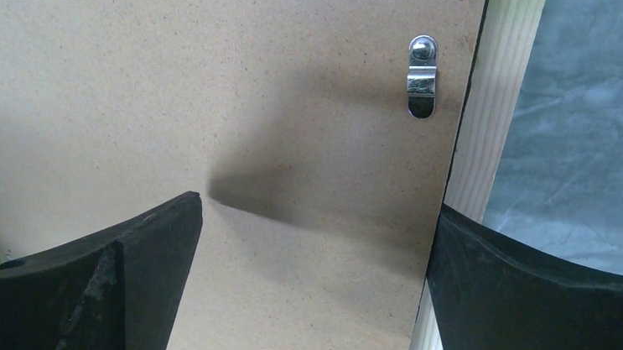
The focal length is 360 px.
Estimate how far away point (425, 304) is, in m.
0.142
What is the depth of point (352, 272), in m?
0.150
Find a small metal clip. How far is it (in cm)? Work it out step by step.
Pixel: (424, 45)
Edge pixels: (420, 118), (423, 35)
Size in pixels = sqrt((423 - 420)**2 + (118 - 35)**2) = 83 px
Actual size ~ 2.4 cm
Distance from the camera = focal length * actual size / size in pixels = 360 * 2.4 / 83 = 10.4 cm
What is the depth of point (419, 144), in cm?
11.8
